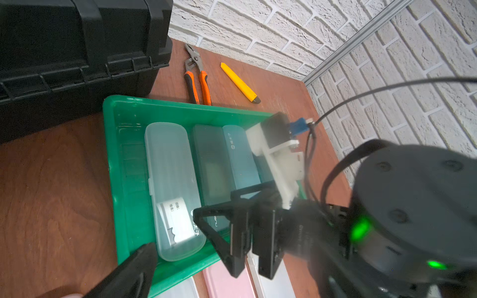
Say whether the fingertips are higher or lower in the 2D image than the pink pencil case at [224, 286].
higher
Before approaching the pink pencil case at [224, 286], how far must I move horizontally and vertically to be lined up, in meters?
0.017 m to the left; 0.220 m down
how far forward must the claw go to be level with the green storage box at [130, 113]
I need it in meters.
approx. 0.201 m
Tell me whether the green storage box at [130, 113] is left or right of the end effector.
left
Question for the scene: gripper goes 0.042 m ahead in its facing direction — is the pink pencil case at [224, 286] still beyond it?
yes
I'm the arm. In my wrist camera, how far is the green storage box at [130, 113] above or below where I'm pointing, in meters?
0.022 m up
